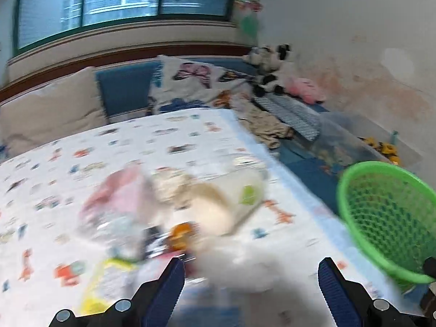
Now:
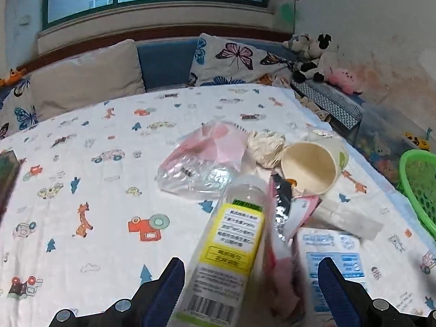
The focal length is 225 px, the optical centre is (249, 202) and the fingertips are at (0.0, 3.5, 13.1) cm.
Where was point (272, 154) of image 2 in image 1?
[177, 195]
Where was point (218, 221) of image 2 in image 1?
[98, 276]
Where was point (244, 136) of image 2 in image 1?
[148, 181]
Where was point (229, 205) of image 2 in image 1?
[108, 261]
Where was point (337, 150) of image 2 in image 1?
[242, 185]
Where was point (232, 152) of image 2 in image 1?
[133, 200]
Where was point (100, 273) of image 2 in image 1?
[37, 312]
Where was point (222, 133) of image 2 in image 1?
[130, 179]
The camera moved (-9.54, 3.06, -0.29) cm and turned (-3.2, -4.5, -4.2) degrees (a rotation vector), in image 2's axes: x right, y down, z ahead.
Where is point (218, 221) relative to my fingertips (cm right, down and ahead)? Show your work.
Match in image 1: (98, 276)
Lens distortion: too large to triangulate
Estimated depth ≈ 16.7 cm
Right of the camera = (x - centre x) * depth / focal length = (218 - 249) * 16.7 / 225 = -2.3 cm
Down from the camera = (y - centre y) * depth / focal length = (221 - 202) * 16.7 / 225 = 1.4 cm
From the fingertips = (right, down, depth) - fingertips = (-2.3, 1.4, 16.7) - (0.0, 3.5, 13.1) = (-2.3, -2.1, 3.6) cm
Would closing now pinch that exact spot? no
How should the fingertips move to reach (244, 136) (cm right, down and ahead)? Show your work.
Match in image 1: (148, 181)
Lens distortion: too large to triangulate
Estimated depth ≈ 27.2 cm
Right of the camera ≈ -0.6 cm
Down from the camera ≈ -8.2 cm
From the fingertips = (right, down, depth) - fingertips = (-0.6, -8.2, 27.2) - (0.0, 3.5, 13.1) = (-0.6, -11.7, 14.1) cm
Would closing now pinch that exact spot? no
